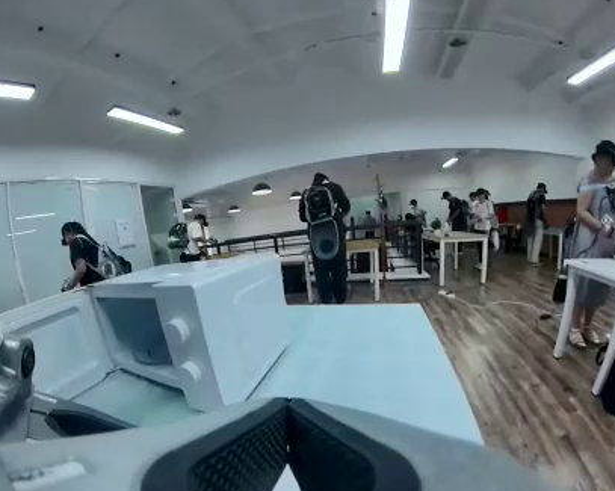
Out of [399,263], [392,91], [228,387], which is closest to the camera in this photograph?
[228,387]

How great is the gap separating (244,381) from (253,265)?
0.225 metres

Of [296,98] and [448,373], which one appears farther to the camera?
[296,98]

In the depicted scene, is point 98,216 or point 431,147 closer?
point 98,216

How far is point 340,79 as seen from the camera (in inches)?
143.01

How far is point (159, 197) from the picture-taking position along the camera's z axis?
166.36 inches

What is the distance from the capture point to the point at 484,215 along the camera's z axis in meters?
3.798

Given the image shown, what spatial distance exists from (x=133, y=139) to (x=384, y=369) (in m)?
5.112

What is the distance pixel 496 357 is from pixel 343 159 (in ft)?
11.573

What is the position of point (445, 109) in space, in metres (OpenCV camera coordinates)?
(2.267, -2.317, 3.324)

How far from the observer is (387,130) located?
3.614 meters

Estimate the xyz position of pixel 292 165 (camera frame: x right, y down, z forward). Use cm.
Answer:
(-25.9, -144.5, 406.4)

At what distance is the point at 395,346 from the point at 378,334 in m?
0.081

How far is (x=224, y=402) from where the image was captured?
0.298 metres

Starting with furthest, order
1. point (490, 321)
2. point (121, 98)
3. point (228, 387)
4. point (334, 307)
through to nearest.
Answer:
point (121, 98) → point (490, 321) → point (334, 307) → point (228, 387)

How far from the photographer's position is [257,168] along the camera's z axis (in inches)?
166.28

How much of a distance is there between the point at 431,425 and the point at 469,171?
6511mm

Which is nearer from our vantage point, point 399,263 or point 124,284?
point 124,284

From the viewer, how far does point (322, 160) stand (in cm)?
392.4

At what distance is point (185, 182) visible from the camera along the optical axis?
4.633 metres

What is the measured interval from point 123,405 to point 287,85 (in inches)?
189.32

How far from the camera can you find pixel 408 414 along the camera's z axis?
0.984 feet

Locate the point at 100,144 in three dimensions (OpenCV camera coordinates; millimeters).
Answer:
(-3353, -1842, 2875)
